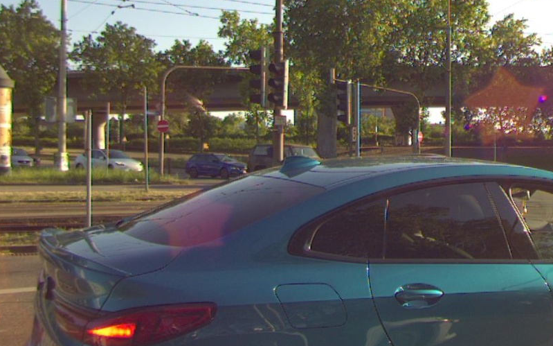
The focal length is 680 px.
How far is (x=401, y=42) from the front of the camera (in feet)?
182

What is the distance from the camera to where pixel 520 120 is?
75.8 m

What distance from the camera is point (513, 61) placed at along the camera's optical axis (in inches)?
2883

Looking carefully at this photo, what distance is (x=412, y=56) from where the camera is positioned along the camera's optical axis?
58632mm

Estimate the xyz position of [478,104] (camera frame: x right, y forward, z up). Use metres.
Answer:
(22.84, 74.45, 7.43)

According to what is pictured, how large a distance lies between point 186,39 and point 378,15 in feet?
69.7

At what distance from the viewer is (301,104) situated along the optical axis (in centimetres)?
7121

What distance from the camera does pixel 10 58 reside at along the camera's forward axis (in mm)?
74962

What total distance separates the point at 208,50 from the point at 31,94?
892 inches

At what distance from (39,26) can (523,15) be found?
169 feet

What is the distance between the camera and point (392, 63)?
179ft

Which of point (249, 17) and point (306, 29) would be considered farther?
point (249, 17)

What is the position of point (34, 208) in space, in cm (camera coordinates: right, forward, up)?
(-550, 1703, -78)

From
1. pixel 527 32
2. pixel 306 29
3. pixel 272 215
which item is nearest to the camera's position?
pixel 272 215

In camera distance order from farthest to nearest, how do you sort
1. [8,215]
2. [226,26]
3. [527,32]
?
[527,32], [226,26], [8,215]

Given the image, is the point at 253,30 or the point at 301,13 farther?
the point at 253,30

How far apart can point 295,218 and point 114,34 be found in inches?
3047

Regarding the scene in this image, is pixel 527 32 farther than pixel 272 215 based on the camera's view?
Yes

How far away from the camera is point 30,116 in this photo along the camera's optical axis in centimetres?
7492

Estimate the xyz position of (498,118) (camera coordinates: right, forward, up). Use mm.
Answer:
(24484, 72200, 5781)

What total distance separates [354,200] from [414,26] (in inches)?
1991

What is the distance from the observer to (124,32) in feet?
254

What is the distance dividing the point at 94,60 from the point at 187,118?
21031 millimetres
